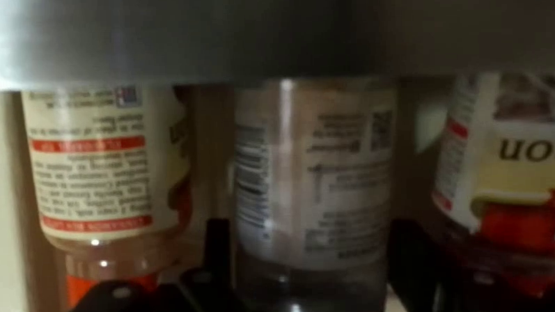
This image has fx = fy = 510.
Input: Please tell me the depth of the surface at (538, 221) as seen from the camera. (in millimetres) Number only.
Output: 133
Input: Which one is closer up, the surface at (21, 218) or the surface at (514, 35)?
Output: surface at (514, 35)
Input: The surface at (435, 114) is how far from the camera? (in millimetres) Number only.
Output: 178
